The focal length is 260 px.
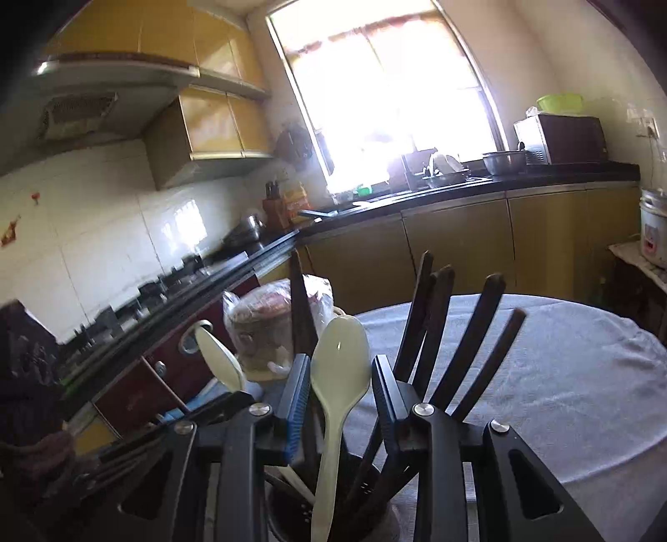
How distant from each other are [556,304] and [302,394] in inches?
18.58

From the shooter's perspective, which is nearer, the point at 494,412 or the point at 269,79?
the point at 494,412

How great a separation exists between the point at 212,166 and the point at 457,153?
1.376 meters

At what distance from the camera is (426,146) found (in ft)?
4.242

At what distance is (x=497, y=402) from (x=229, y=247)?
54.87 inches

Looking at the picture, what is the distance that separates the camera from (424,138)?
127.1cm

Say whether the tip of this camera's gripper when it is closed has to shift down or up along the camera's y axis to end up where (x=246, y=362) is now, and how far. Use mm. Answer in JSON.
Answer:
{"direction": "down", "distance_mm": 61}

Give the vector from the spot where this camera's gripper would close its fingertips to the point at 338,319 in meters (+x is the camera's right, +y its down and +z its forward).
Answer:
(-0.001, -0.023, 0.005)

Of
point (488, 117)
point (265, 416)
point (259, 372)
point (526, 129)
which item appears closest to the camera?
point (265, 416)

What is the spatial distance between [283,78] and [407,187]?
1130mm

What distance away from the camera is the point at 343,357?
0.119 metres

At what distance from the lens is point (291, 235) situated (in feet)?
3.280

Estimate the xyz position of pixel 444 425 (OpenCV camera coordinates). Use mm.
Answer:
(34, 42, 69)

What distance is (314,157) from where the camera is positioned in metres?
1.433

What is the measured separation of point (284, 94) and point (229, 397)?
1800 millimetres

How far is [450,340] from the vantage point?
0.379 m

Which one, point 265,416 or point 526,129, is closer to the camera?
point 265,416

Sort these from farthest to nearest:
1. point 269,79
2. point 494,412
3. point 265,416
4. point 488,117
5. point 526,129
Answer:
point 269,79 > point 488,117 > point 526,129 > point 494,412 > point 265,416

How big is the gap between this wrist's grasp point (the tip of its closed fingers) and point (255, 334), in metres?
0.213

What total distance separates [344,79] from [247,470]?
180.2 cm

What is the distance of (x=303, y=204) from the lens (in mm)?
1508

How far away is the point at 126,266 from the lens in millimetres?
804

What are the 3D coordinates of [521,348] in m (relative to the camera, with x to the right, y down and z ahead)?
(0.266, 0.079, 0.295)

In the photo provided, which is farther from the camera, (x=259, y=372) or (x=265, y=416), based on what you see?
(x=259, y=372)

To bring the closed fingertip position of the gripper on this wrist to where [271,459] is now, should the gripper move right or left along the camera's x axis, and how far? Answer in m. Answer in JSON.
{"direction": "left", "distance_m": 0.021}

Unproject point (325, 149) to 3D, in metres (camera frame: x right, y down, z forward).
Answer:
(-0.077, -0.926, 1.454)

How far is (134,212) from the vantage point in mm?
843
